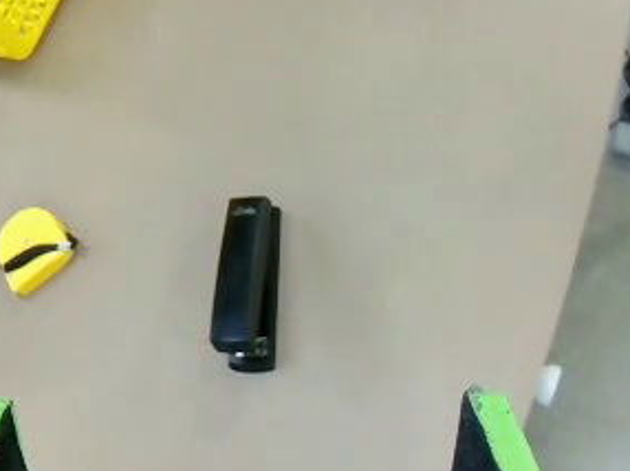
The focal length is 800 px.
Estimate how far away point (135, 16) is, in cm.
69.8
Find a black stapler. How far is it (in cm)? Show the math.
Pixel: (247, 269)
Edges: (241, 371), (249, 197)
Apparent size = √((249 - 241)² + (371 - 197)²) = 174 px
Physical size ≈ 12.0 cm
Depth = focal length × physical size / apparent size = 800 × 12.0 / 174 = 55.2 cm
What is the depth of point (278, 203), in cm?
58.6
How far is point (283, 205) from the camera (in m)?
0.58
